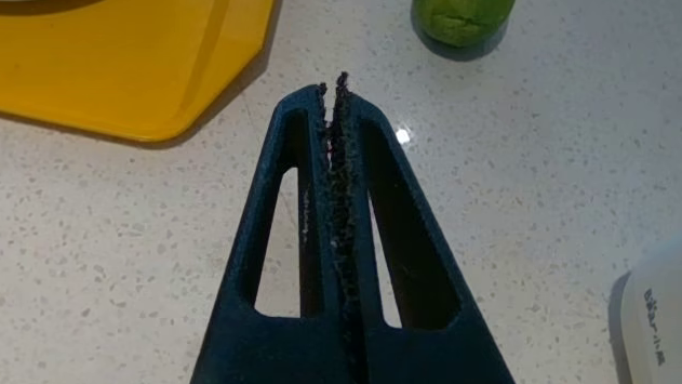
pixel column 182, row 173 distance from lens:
368mm
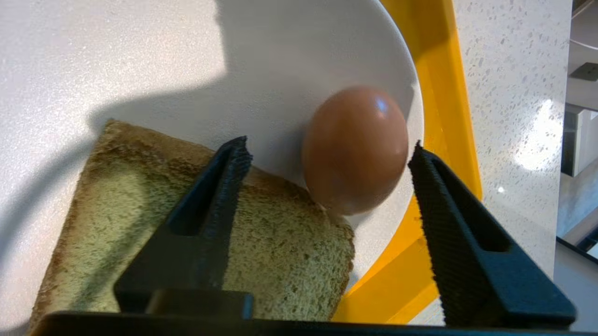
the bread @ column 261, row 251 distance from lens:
133mm
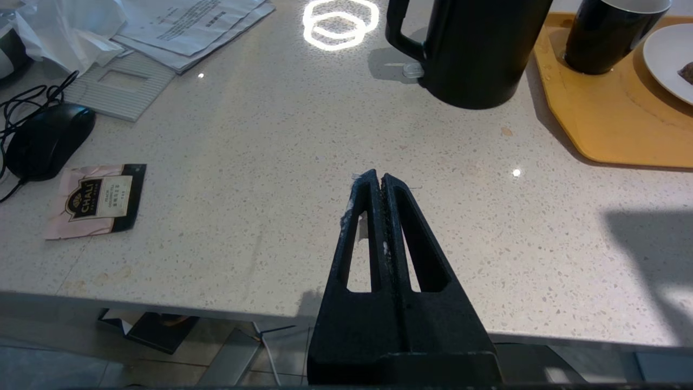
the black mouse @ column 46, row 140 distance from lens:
403mm
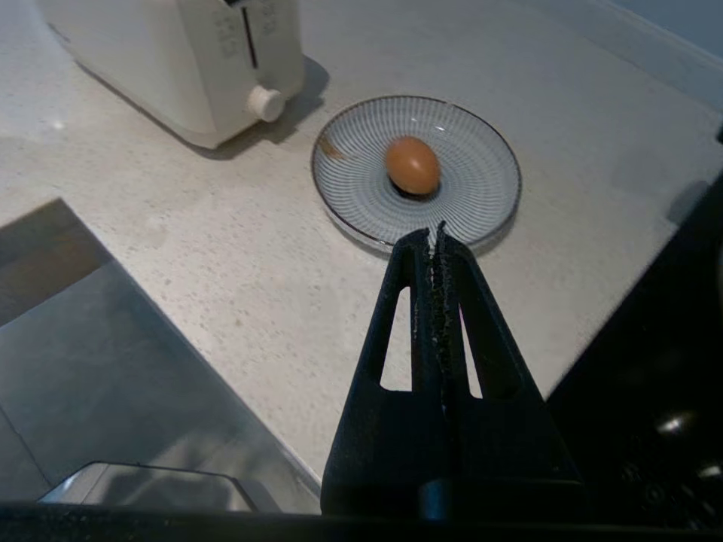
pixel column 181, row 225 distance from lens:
397mm
